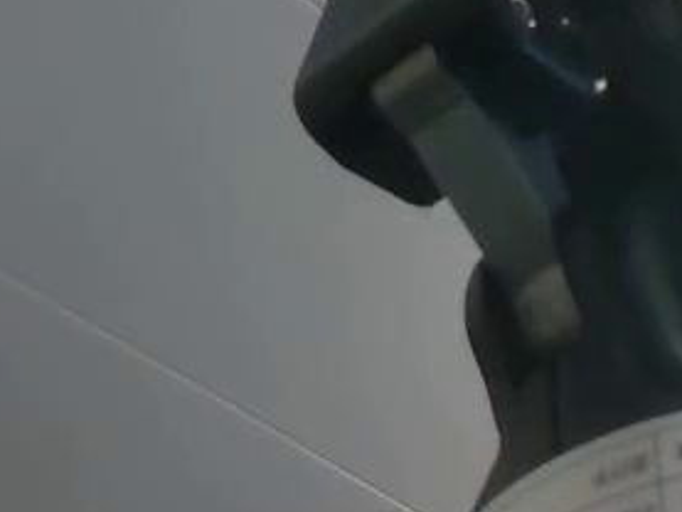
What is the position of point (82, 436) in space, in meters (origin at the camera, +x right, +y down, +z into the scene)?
(-0.285, 0.200, 1.717)

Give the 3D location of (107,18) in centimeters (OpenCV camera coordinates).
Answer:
(-22.9, -23.4, 148.9)

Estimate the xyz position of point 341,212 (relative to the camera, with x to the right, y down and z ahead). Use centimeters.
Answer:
(0.0, -4.7, 163.3)

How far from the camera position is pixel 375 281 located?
1.681 metres

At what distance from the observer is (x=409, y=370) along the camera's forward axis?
1.745 m

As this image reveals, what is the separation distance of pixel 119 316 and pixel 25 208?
16.2 cm

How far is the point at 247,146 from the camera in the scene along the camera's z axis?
1580mm

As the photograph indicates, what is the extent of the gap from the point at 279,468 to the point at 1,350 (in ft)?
1.155

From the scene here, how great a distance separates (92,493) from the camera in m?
1.754

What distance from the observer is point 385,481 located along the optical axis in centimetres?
182.0

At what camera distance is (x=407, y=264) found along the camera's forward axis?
1.676 meters

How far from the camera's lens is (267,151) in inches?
62.39

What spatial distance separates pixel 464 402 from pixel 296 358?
8.42 inches

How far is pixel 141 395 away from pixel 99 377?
5.1 centimetres

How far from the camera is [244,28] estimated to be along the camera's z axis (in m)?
1.514

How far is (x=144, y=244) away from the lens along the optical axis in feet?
5.314
